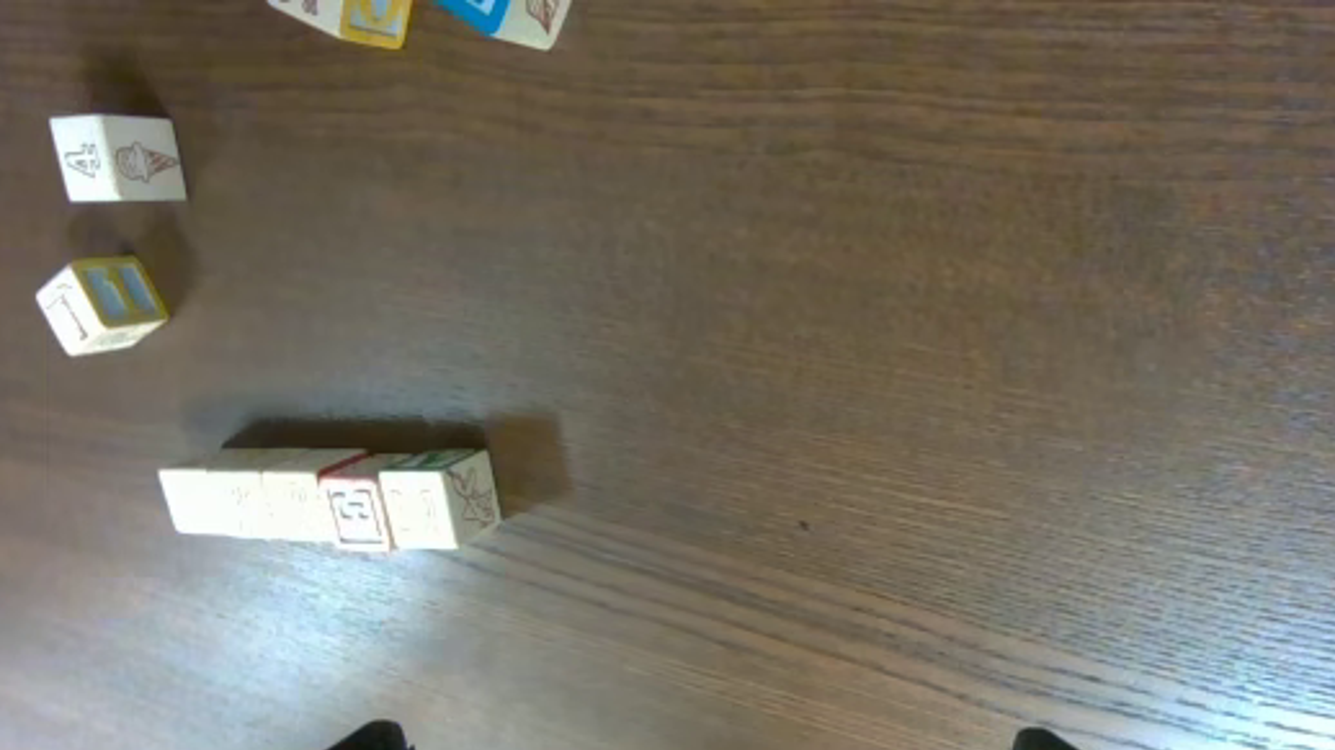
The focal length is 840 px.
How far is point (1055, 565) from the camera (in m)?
0.254
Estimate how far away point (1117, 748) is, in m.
0.264
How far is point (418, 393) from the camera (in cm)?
32.6
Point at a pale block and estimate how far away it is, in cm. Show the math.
Pixel: (119, 150)
Edges: (117, 117), (117, 199)
Size in the image = 199 - 117 = 82 px
True size ≈ 3.0 cm
Depth = focal length · true size / size in the image = 840 · 3.0 / 82 = 30.7 cm
